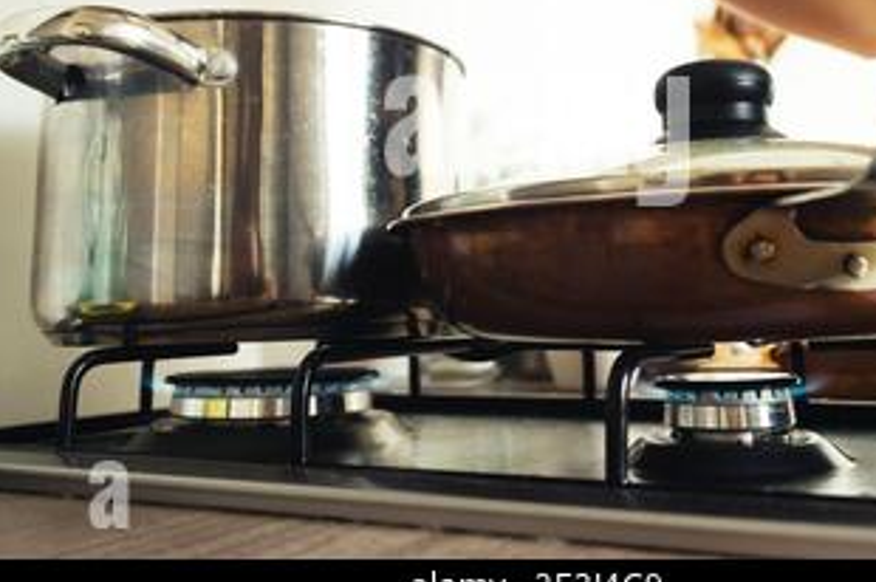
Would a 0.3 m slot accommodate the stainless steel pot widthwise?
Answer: yep
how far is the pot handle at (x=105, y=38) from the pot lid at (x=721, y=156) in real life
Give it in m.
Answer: around 0.291 m
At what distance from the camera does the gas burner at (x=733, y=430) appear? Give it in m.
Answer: around 0.663 m
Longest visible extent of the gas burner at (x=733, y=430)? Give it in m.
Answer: around 0.094 m
